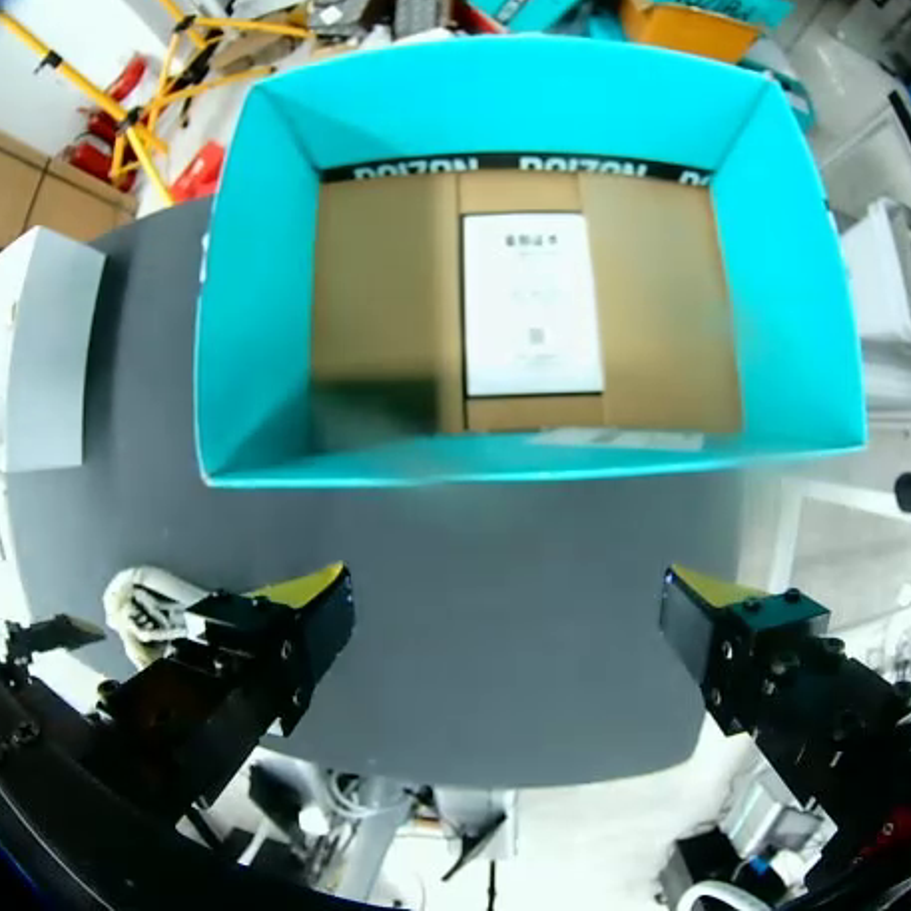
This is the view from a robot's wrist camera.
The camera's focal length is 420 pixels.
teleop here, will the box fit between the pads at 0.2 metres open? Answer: yes
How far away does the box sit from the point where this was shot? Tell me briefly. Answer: Close to 0.344 metres.
